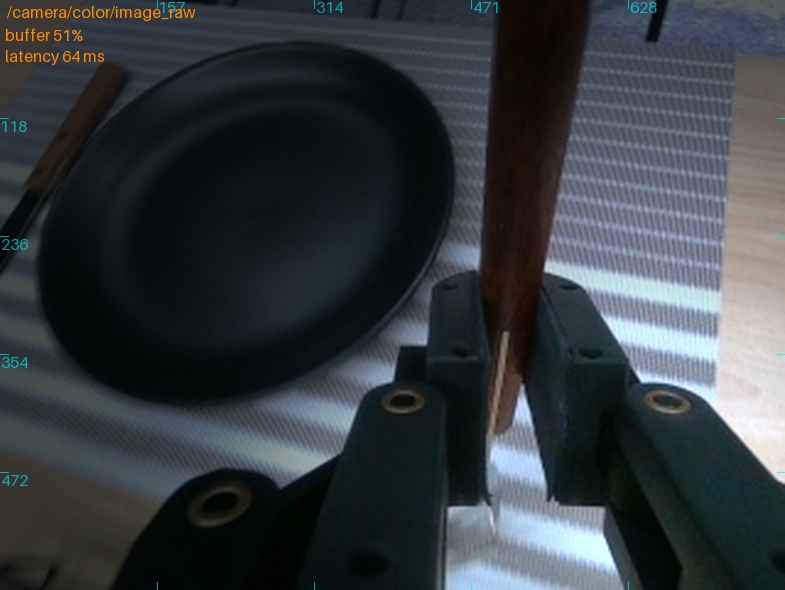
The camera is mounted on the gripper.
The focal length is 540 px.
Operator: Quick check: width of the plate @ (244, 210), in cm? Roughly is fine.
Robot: 21 centimeters
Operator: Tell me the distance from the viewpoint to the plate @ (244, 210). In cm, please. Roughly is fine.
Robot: 29 centimeters
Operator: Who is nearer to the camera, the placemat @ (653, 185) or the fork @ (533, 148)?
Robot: The fork
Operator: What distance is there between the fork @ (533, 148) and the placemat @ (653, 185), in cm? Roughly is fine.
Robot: 22 centimeters
